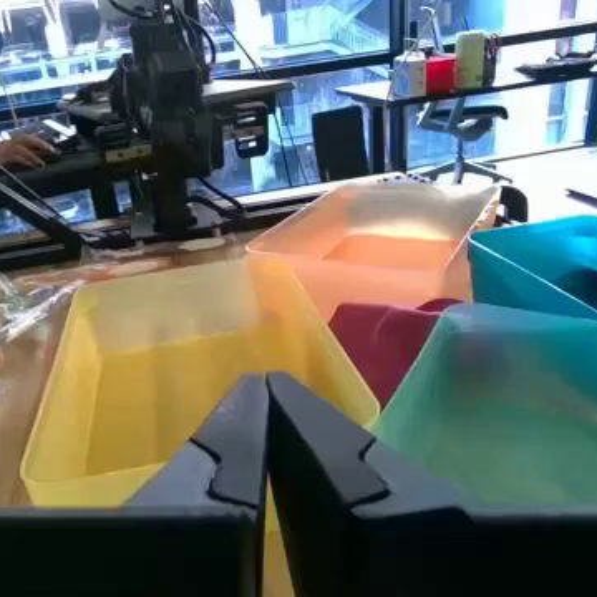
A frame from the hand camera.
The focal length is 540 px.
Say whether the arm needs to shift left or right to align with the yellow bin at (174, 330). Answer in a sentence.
The side of the gripper that the yellow bin at (174, 330) is on is the left.
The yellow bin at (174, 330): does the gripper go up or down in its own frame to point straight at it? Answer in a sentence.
To aim directly at the yellow bin at (174, 330), the end effector must shift, in its own frame, down.
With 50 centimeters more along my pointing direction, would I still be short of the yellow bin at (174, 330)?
No.
